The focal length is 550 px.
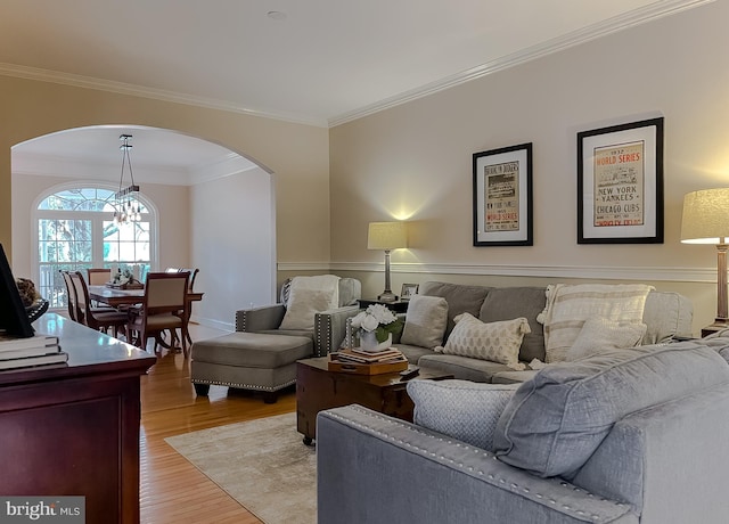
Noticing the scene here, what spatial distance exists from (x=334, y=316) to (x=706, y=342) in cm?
316

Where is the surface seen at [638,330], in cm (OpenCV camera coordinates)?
(148, 37, 298)

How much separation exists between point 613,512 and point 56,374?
124 centimetres

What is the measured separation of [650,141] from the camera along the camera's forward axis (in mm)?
3406

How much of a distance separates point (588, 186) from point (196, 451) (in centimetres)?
304

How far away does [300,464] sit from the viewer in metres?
3.06

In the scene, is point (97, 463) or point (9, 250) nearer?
point (97, 463)

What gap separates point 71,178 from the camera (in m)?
8.31

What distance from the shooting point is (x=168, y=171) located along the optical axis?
912 cm

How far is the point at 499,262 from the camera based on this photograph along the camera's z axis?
4.38 metres

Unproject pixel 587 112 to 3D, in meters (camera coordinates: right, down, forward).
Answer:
(1.51, -1.01, 3.73)

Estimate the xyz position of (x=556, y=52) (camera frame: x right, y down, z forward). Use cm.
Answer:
(136, -148, 390)

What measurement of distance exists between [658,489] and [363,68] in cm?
391

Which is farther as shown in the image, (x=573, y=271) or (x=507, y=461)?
(x=573, y=271)

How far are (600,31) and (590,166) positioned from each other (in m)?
0.87

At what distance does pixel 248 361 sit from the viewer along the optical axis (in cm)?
437

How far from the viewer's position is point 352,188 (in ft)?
19.3

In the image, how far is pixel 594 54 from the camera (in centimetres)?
368

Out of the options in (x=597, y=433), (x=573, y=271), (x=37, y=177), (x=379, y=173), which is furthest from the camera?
(x=37, y=177)

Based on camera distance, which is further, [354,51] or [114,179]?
[114,179]

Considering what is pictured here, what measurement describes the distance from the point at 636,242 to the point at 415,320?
1598 mm

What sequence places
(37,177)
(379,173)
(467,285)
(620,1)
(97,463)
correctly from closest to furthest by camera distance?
(97,463), (620,1), (467,285), (379,173), (37,177)

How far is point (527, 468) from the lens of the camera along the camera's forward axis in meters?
1.21
